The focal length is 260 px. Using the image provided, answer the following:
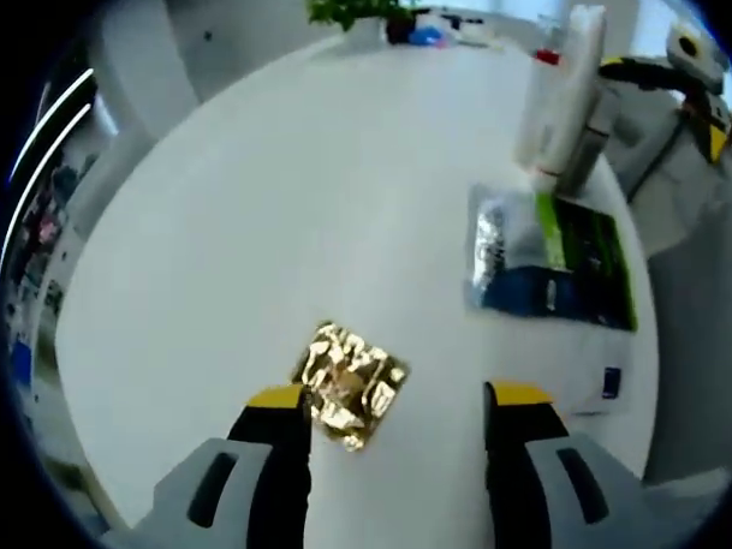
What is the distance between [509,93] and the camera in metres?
0.32

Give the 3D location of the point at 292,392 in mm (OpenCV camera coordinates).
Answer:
(-30, 47, 92)

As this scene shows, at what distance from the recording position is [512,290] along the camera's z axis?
0.15 metres

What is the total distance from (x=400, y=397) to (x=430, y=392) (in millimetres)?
18

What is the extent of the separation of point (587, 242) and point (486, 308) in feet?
0.39

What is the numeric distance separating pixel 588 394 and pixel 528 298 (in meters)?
0.08

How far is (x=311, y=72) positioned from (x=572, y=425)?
801 mm

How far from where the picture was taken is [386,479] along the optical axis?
0.361 ft

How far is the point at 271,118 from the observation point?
1.193 ft

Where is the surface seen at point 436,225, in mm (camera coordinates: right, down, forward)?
(54, -38, 188)

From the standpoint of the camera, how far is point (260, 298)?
7.20 inches

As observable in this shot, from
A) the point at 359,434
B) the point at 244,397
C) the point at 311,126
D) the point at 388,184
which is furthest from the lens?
the point at 311,126

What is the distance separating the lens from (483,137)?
242 millimetres

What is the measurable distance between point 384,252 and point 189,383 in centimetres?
19.1

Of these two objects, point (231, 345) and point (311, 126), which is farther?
point (311, 126)

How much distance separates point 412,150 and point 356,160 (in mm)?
60

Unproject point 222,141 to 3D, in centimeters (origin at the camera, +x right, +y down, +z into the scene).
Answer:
(-26.4, -23.8, 36.2)

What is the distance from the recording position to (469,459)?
10.7cm

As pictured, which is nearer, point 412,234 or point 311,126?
point 412,234

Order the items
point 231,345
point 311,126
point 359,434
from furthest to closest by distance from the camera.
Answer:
1. point 311,126
2. point 231,345
3. point 359,434

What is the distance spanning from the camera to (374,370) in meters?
0.14

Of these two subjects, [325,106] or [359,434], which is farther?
[325,106]

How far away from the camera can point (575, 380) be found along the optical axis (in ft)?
0.37
